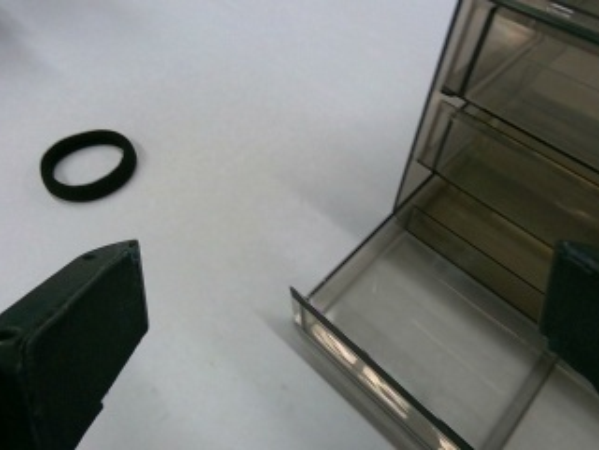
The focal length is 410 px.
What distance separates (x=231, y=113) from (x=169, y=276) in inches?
4.15

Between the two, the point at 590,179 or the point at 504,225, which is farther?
the point at 504,225

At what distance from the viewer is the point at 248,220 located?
0.190 meters

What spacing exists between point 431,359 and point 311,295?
5.1 cm

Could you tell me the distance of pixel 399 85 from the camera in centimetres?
24.8

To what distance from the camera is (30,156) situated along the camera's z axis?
0.215 metres

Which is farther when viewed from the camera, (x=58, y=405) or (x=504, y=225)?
(x=504, y=225)

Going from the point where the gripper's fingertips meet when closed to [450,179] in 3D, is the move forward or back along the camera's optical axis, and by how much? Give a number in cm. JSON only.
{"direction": "forward", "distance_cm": 3.8}

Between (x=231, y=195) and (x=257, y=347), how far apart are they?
7.7cm

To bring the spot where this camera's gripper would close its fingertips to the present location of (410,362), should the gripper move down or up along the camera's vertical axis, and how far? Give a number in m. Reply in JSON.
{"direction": "down", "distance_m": 0.043}

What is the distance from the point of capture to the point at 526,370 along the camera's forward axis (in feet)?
0.489

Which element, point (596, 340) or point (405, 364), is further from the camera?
point (405, 364)

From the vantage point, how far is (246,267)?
17.5cm

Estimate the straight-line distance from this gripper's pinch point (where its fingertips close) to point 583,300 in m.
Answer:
0.058

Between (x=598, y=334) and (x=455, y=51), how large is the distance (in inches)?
3.41

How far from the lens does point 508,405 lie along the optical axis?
142 mm

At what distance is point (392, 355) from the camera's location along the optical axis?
6.03 inches

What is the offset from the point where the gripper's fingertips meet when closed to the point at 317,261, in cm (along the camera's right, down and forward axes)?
(-0.2, 0.7, 6.5)

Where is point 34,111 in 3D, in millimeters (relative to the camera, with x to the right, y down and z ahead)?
(-153, -66, 235)

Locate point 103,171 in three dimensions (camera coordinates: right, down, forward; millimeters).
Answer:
(-100, -27, 208)

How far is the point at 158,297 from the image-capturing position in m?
0.168

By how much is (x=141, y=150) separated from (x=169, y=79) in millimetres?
61

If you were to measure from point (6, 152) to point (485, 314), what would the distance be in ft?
0.815

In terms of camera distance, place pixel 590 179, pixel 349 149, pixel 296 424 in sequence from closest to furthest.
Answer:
pixel 590 179 → pixel 296 424 → pixel 349 149

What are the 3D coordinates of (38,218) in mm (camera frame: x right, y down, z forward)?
(-123, -3, 191)

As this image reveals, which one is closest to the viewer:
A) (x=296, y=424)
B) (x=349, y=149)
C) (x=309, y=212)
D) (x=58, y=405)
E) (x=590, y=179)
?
(x=58, y=405)

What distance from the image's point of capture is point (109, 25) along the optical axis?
28.6cm
